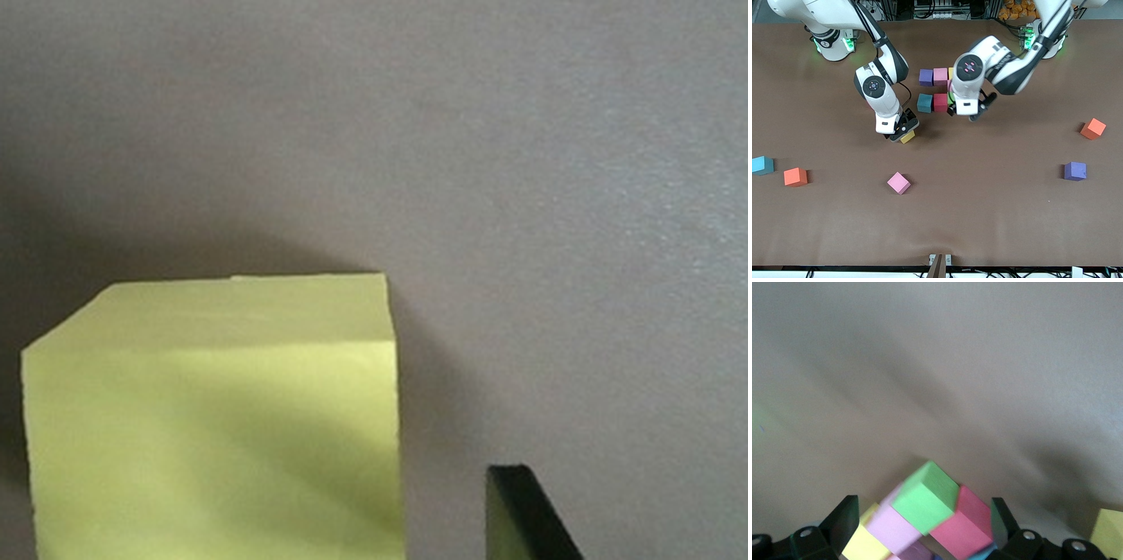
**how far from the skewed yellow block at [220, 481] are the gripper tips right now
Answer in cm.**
1.8 centimeters

